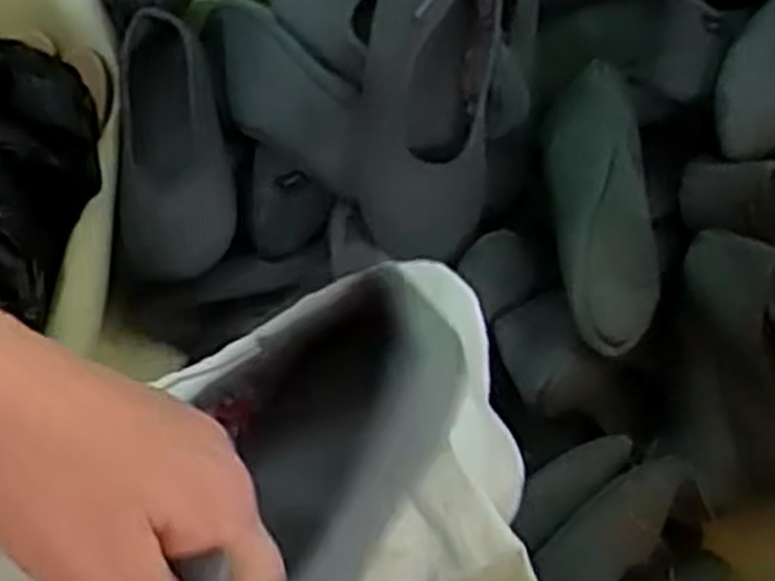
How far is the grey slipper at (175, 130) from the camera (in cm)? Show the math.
Edge pixels: (174, 15), (172, 283)
Real span across the view ≈ 22.6 cm
Span in pixels = √((174 − 172)² + (283 − 15)²) = 268 px
Focal length ≈ 990 px
Distance from the camera = focal length × real span ÷ span in pixels = 990 × 22.6 ÷ 268 = 83.5 cm
